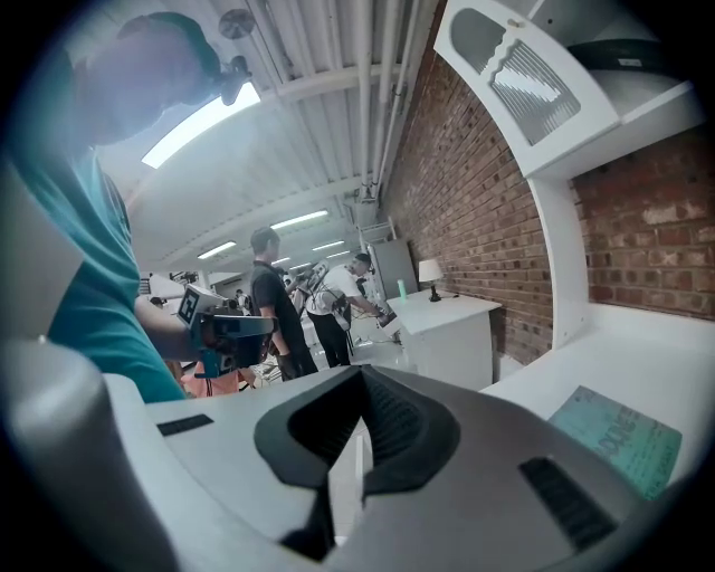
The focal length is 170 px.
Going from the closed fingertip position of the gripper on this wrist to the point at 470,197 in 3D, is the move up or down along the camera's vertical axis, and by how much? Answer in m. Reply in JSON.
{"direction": "up", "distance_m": 0.615}

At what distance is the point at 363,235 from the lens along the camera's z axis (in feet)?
9.84

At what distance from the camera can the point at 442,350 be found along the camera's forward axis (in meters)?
0.90

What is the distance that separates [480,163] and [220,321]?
4.131 feet

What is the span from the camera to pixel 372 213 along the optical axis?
13.055 feet

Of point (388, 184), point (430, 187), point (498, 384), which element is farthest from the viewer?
point (388, 184)

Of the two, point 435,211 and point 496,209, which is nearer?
point 496,209

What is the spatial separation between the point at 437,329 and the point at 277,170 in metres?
2.76

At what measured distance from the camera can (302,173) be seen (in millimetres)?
2313

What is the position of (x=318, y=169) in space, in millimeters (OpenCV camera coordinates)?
(-665, -1795, 2322)

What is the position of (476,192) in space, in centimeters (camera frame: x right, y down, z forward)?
(70.4, -56.0, 85.1)

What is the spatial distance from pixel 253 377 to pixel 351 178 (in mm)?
3347

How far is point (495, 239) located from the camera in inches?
32.40

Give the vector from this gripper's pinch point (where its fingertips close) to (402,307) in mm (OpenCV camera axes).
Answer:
(383, 165, 1407)

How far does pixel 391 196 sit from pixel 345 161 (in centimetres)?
92.0

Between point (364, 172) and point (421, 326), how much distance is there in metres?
2.21

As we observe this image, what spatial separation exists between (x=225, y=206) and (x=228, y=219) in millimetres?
548

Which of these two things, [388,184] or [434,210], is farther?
[388,184]

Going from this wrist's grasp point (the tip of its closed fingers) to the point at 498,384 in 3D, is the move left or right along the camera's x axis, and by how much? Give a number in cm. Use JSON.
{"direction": "right", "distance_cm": 36.0}

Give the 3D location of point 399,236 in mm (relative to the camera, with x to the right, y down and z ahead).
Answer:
(651, -819, 2821)

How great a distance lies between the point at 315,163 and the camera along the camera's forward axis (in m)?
2.17

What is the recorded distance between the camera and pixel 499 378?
3.097 ft

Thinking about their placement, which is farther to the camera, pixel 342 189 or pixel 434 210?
pixel 342 189

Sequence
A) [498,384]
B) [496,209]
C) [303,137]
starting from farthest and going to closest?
1. [303,137]
2. [496,209]
3. [498,384]

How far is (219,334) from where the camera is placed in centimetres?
21.3

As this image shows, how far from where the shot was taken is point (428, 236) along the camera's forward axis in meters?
1.73

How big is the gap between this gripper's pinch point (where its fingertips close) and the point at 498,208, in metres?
1.07
